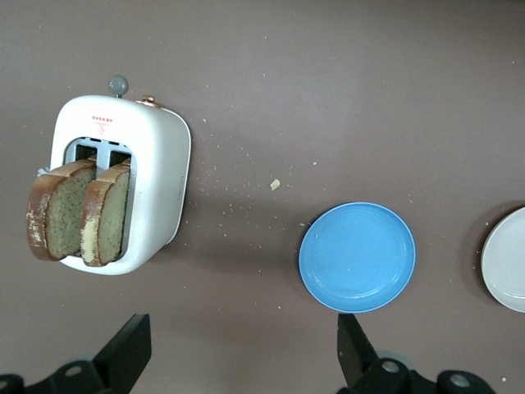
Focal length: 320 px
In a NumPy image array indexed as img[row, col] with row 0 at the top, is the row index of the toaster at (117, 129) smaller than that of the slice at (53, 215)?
yes
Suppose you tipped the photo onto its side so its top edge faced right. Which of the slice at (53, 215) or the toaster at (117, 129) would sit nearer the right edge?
the toaster
